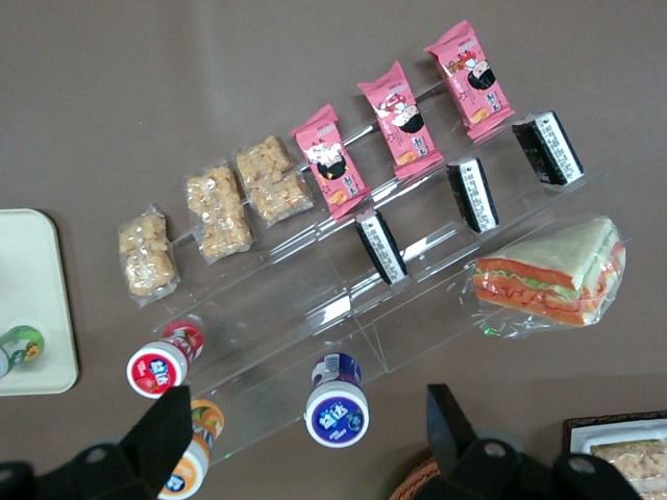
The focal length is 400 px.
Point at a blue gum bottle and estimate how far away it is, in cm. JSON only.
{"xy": [336, 408], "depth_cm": 34.0}
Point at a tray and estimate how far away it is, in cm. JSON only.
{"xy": [36, 281], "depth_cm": 55.5}
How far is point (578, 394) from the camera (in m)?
0.59
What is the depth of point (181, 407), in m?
0.13
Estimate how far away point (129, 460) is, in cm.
10.1
